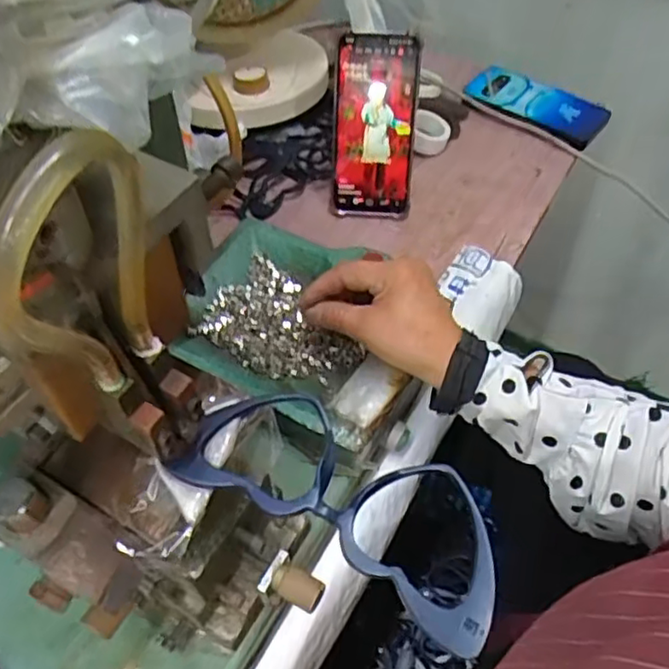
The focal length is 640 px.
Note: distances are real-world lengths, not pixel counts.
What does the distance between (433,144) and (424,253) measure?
17.7 cm

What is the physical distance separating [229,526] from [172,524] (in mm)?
68

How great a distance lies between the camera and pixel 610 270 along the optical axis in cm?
110.8

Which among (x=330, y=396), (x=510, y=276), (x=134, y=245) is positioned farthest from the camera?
(x=510, y=276)

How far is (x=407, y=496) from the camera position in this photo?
0.494 m

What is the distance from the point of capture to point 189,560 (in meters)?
0.324

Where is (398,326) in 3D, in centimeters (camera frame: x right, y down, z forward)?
(4.0, -0.5, 40.7)

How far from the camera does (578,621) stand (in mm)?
294

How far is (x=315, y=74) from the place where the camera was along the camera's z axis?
73.3cm

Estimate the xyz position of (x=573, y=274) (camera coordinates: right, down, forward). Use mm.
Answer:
(424, -106, 1135)

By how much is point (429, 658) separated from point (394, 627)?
49mm

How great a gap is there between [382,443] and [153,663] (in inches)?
8.23

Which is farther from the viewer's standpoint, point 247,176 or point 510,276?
point 247,176

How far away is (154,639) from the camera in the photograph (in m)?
0.372

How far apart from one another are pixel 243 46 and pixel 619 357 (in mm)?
926

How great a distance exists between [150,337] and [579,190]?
32.89 inches

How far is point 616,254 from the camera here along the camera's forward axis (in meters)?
1.079

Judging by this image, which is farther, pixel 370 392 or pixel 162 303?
pixel 370 392

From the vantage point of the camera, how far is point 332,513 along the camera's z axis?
0.871 ft

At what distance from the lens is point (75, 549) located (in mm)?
262

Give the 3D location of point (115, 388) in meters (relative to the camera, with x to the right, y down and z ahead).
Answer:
(-0.080, 0.020, 0.235)

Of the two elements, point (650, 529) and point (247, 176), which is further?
point (247, 176)

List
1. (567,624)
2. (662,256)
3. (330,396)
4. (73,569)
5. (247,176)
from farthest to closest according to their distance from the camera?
(662,256)
(247,176)
(330,396)
(567,624)
(73,569)
